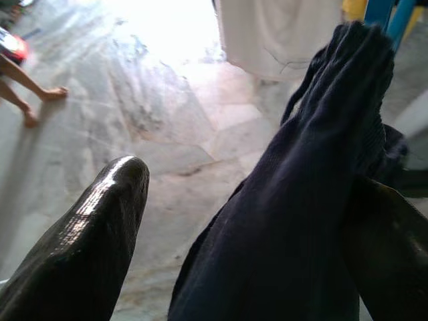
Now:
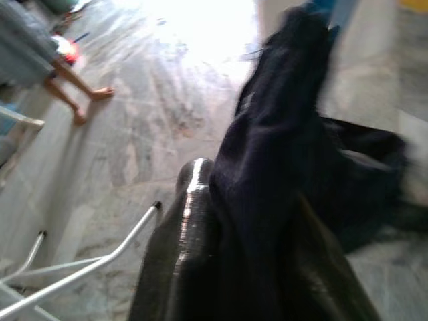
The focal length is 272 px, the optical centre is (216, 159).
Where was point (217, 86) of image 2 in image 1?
[176, 88]
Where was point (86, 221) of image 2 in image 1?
[38, 229]
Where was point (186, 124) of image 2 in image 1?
[145, 127]
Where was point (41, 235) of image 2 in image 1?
out of view
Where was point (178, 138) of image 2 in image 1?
[136, 140]
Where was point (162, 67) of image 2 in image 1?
[120, 68]
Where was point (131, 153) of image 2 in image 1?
[87, 157]
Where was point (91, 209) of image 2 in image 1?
[44, 217]
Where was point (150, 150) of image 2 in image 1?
[108, 153]
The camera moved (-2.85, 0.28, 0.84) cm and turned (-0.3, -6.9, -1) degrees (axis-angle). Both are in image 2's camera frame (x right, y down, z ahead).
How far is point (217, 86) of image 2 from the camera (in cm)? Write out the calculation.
Same point in image 1: (176, 88)
Lens distortion: small
Without the rotation = (176, 88) rotated by (0.3, 6.9, 1) degrees = (210, 87)
Shift in x = 210 - 217 = -7 px, too small to triangulate
Depth by eye: about 114.4 cm
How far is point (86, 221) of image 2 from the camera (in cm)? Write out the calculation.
Same point in image 1: (38, 229)
Lens distortion: small
Without the rotation = (38, 229) rotated by (0.3, 6.9, 1) degrees = (81, 220)
Shift in x = 81 - 86 = -5 px, too small to triangulate
Depth by eye: about 107.5 cm
